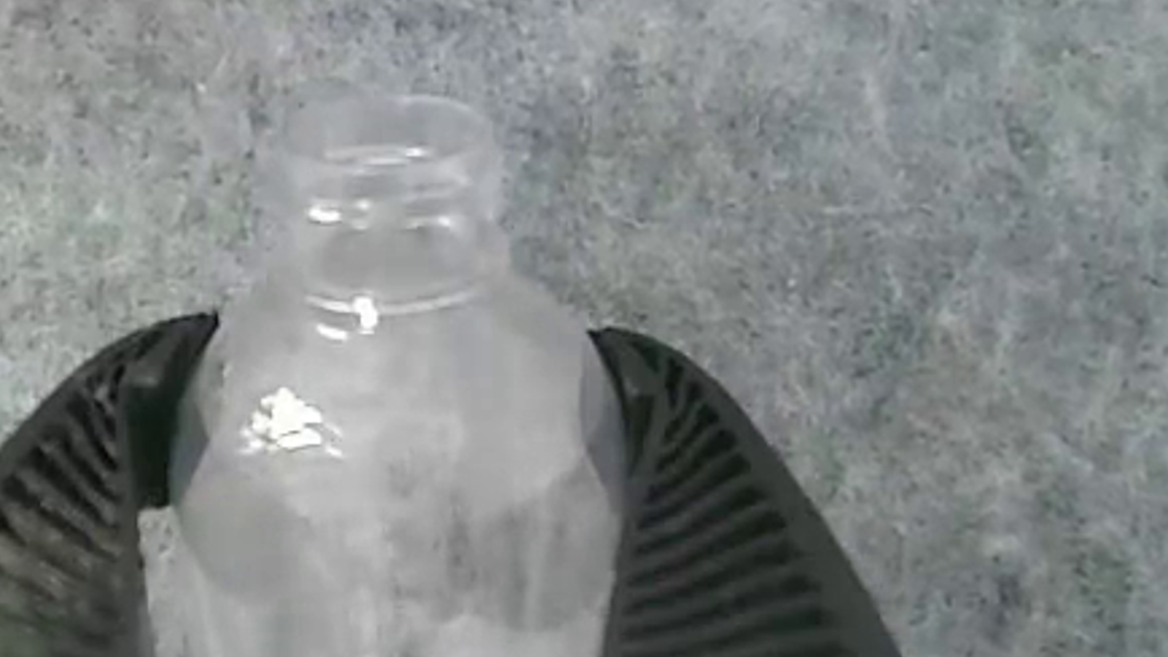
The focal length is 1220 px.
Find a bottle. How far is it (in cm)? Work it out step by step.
Position in the image: (402, 456)
Edge pixels: (176, 452), (623, 452)
Apparent size = 623 − 176 = 447 px
True size ≈ 4.3 cm
Depth = focal length × true size ÷ apparent size = 1220 × 4.3 ÷ 447 = 11.7 cm
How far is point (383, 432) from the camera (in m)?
0.118
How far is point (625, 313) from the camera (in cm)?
18.1
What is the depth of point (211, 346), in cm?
12.9
